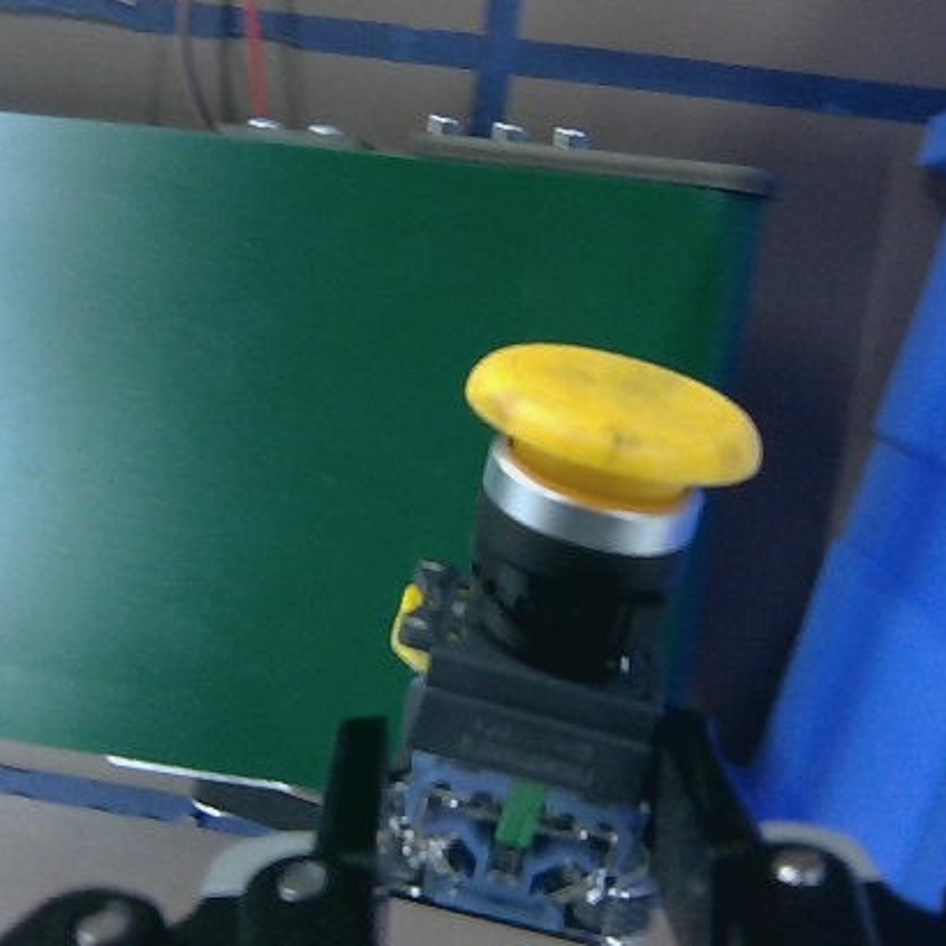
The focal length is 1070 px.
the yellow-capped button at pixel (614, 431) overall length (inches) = 1.6
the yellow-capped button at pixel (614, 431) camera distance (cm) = 14.2
